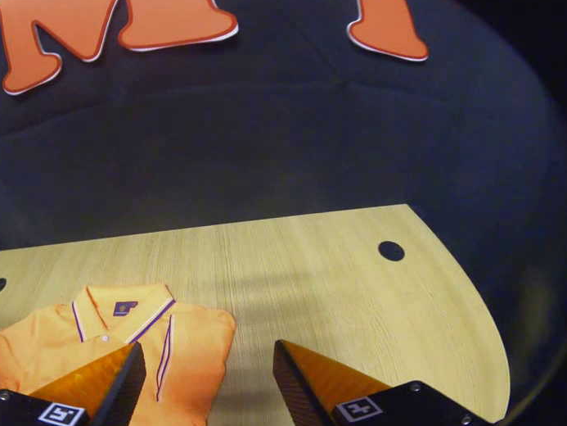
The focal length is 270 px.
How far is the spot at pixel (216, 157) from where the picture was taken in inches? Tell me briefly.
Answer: 15.5 in from the camera.
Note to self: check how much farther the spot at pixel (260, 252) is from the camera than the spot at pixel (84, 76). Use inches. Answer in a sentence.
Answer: It's 8.3 in deeper.
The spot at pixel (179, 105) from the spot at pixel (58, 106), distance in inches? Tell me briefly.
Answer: About 7.3 in.
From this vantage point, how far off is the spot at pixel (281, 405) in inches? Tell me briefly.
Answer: Looks like 8.7 in.
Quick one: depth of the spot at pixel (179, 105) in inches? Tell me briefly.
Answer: About 12.4 in from the camera.
